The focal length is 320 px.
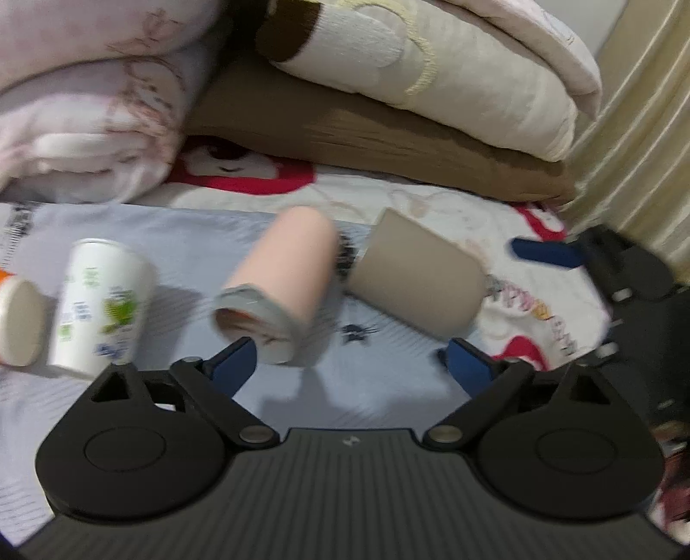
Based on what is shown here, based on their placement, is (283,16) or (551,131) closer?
(283,16)

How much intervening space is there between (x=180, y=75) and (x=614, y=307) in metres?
0.42

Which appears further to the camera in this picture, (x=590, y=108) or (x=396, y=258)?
(x=590, y=108)

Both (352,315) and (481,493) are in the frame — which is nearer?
(481,493)

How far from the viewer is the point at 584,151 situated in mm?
771

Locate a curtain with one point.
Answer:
(638, 129)

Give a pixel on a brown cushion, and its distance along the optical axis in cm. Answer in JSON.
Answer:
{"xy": [388, 142], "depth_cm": 38.3}

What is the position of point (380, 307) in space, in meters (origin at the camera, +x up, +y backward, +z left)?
(-0.033, -0.259, -0.025)

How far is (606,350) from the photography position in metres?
0.11

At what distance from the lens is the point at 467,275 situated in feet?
0.77

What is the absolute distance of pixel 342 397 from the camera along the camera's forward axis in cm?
21.7

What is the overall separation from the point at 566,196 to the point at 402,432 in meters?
0.62

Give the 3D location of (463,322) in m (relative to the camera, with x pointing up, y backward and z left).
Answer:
(-0.044, -0.240, -0.090)

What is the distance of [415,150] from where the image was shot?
400 mm

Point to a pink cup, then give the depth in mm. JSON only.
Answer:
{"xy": [285, 280], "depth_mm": 188}

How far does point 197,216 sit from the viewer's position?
0.26 metres

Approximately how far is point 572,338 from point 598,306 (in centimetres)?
14.7

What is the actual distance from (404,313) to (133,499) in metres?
0.23

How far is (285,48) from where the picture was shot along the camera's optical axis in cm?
26.6

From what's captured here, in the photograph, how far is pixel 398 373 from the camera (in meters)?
0.24
